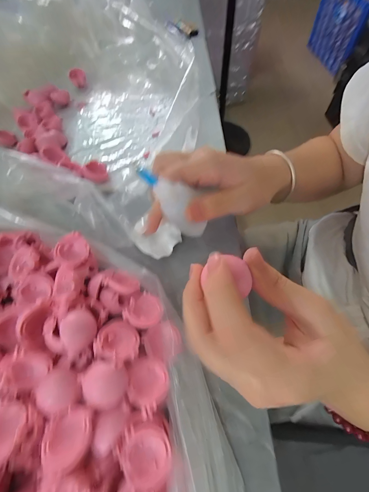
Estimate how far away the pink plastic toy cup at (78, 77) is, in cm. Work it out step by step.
Endpoints: (78, 68), (78, 88)
Actual size ≈ 3.6 cm
Size in pixels = 88 - 68 = 20 px
Focal length ≈ 230 px
Depth = focal length × actual size / size in pixels = 230 × 3.6 / 20 = 41.4 cm
